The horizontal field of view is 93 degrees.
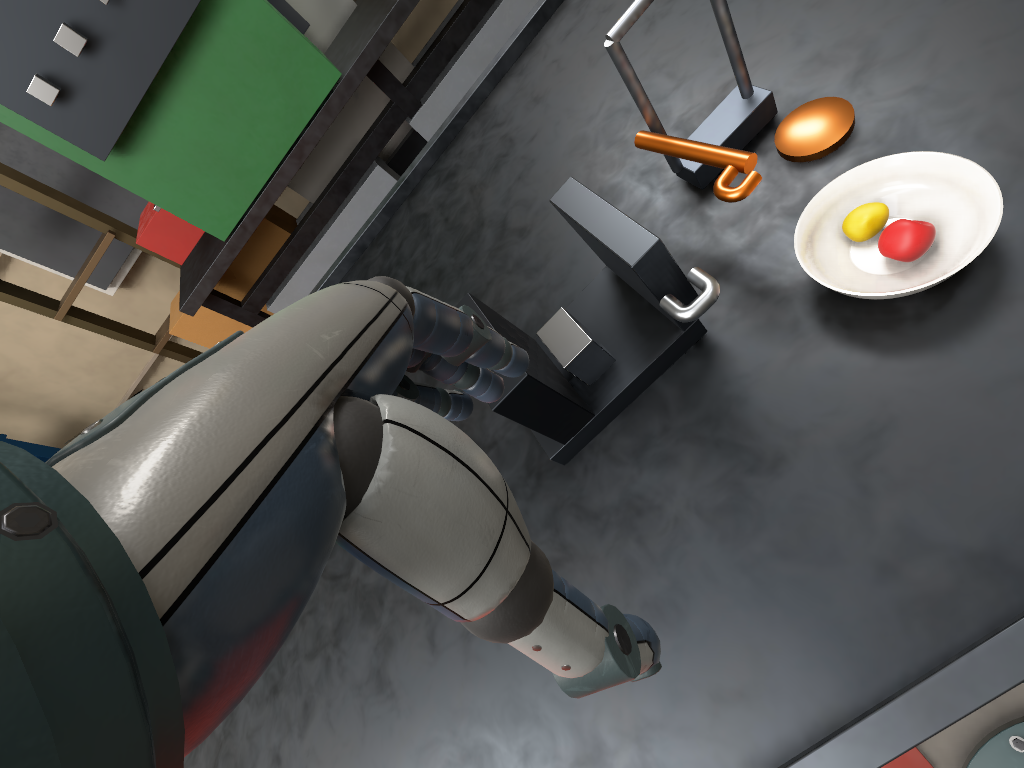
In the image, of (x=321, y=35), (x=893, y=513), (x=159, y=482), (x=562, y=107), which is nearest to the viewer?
(x=159, y=482)

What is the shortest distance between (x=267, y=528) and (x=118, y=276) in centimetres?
378.2

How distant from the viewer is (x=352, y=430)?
0.261 ft

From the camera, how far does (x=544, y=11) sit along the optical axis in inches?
44.54

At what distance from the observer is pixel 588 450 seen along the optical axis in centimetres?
68.6

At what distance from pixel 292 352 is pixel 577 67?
1154 millimetres

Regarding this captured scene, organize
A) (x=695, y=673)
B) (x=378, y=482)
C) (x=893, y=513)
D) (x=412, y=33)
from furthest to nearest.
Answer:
(x=412, y=33), (x=695, y=673), (x=893, y=513), (x=378, y=482)

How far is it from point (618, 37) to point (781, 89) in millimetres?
310

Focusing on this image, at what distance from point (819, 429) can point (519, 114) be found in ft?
3.014

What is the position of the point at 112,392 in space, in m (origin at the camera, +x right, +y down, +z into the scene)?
(-2.887, 0.061, 3.494)

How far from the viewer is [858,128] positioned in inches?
23.97

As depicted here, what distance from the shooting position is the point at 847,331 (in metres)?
0.538

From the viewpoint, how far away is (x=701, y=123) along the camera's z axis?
2.336ft

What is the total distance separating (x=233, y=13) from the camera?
5.371ft

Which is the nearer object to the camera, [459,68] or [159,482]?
[159,482]

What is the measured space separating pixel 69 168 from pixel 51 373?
151.2 cm

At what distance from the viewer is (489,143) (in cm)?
112.0

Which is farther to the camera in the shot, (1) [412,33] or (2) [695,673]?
(1) [412,33]

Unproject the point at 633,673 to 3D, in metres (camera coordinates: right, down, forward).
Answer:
(0.028, 0.067, 0.113)

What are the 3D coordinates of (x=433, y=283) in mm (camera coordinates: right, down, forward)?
(-173, -221, 1063)

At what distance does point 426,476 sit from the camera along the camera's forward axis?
0.269 feet

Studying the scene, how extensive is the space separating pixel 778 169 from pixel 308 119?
188.6cm

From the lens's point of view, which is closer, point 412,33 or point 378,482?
point 378,482
